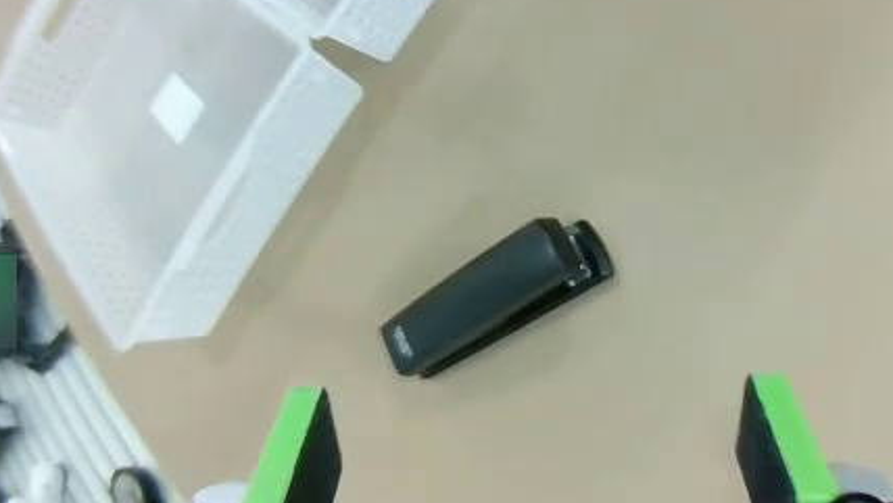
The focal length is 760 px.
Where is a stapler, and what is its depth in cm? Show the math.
Pixel: (495, 297)
Opposite edges: (388, 351), (596, 235)
Size in pixels = sqrt((596 - 388)**2 + (351 - 235)**2) = 238 px
True size ~ 11.9 cm
Distance from the camera = focal length * true size / size in pixels = 760 * 11.9 / 238 = 38.0 cm
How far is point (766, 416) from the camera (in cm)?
11.8
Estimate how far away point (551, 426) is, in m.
0.372
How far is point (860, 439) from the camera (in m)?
0.318
